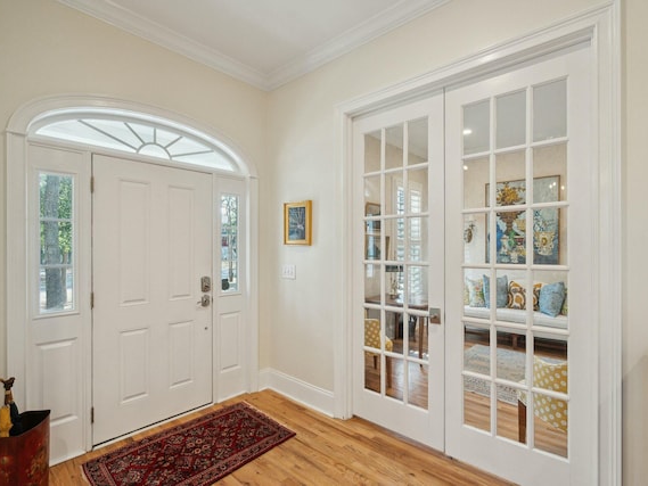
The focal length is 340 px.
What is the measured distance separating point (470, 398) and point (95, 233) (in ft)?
8.91

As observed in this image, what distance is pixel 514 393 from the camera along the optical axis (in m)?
2.04

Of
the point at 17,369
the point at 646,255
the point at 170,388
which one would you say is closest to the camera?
the point at 646,255

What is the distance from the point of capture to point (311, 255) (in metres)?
2.98

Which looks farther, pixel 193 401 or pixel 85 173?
pixel 193 401

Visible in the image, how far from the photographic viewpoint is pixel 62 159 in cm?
218

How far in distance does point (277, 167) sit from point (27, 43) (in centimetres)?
189

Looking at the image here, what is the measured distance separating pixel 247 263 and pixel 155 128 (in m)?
1.38

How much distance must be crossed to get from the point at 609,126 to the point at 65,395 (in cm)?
345

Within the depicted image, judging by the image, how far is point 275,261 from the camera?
3.29 meters

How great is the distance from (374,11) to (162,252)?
2347 millimetres

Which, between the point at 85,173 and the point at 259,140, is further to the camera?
the point at 259,140

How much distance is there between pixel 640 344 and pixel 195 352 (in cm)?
286

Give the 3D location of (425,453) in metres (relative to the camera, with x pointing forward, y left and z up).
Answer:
(2.26, -0.66, -1.38)

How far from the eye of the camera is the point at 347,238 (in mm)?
2729

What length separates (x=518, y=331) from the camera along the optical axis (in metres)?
1.99

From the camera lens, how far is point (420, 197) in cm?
238

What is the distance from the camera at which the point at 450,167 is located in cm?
222

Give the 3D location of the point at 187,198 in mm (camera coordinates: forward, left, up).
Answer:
(2798, 1133, 368)

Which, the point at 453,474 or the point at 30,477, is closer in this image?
the point at 30,477

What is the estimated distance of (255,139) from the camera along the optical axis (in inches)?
129

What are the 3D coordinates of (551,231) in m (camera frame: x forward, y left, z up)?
(1.89, -1.23, 0.06)

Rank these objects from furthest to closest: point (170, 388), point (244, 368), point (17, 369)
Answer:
point (244, 368) > point (170, 388) > point (17, 369)
